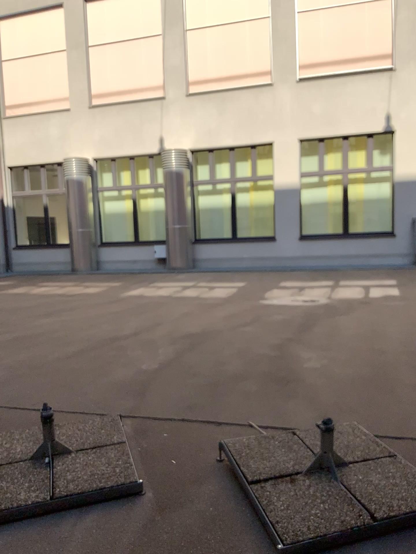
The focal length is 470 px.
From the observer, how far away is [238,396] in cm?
353

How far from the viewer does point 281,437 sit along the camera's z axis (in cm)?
260

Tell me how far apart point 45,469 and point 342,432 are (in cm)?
160

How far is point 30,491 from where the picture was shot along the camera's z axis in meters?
2.25

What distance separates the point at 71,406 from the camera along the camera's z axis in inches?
135

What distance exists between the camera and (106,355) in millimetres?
4805

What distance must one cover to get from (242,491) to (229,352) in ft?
8.40

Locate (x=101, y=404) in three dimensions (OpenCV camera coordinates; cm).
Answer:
(-79, 96, 345)

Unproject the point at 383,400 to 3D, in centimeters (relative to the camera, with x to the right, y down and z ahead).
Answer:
(125, 89, 334)

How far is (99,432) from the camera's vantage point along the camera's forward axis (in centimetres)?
274

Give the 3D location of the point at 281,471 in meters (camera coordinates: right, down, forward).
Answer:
(0.35, 0.96, 2.28)

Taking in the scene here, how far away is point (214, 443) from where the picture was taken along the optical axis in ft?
9.02

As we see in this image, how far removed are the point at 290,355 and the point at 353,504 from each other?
8.55 ft

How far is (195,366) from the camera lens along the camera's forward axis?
14.4 feet

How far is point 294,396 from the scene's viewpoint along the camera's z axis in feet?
11.4

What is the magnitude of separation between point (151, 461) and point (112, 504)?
0.37 meters
